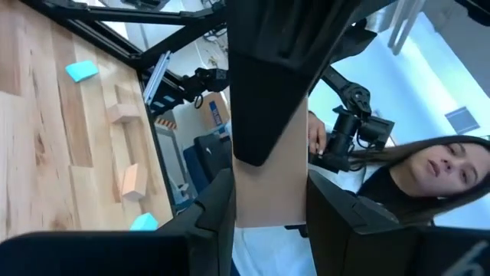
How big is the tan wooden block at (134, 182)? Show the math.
True span ≈ 7.0 cm
Edge pixels: (131, 200), (138, 163)
Apparent span = sqrt((138 - 131)^2 + (200 - 163)^2) = 38 px
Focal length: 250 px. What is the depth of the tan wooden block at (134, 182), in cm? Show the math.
Distance from the camera = focal length * true span / apparent span = 250 * 7.0 / 38 = 46.1 cm
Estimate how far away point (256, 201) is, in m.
0.10
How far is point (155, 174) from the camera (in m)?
0.55
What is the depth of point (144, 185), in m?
0.47
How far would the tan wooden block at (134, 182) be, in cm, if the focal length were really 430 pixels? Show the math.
Distance from the camera = focal length * true span / apparent span = 430 * 7.0 / 38 = 79.2 cm
